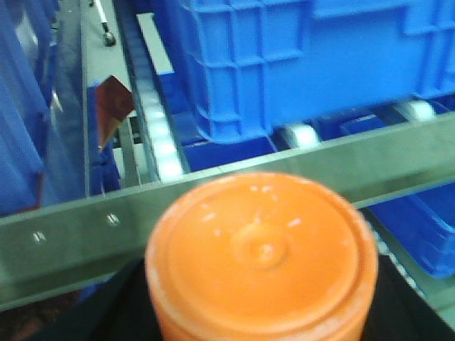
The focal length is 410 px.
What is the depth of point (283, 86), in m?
0.435
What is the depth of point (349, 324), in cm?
7.6
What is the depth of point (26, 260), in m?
0.345
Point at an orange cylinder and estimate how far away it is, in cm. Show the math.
Location: (263, 259)
Endpoints: (146, 277), (376, 277)
Size in the image = 376 - 146 = 230 px
True size ~ 4.6 cm
Distance = focal length * true size / size in the image = 410 * 4.6 / 230 = 8.2 cm
